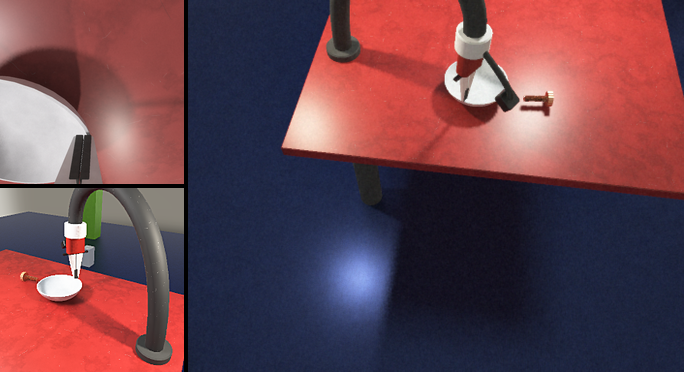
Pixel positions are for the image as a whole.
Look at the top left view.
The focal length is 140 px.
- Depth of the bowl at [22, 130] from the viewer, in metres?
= 0.191
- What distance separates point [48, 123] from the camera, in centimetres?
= 18.2
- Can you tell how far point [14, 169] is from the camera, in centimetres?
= 19.6
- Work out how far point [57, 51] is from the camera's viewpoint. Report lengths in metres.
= 0.133
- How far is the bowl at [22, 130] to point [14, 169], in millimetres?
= 55
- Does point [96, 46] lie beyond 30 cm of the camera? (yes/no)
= No.
